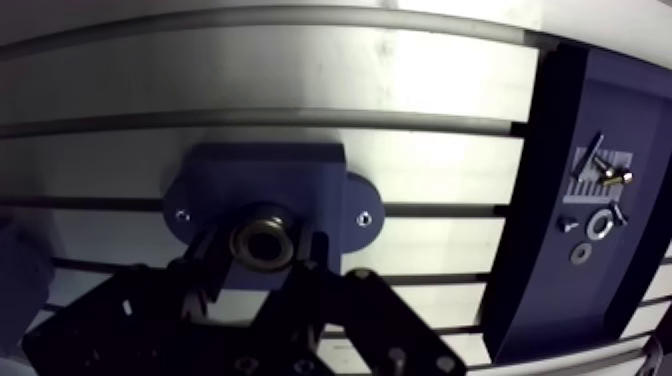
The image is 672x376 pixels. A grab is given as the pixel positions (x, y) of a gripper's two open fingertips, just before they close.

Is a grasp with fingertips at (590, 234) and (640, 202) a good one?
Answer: Yes

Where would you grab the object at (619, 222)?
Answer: [[597, 227], [632, 200]]

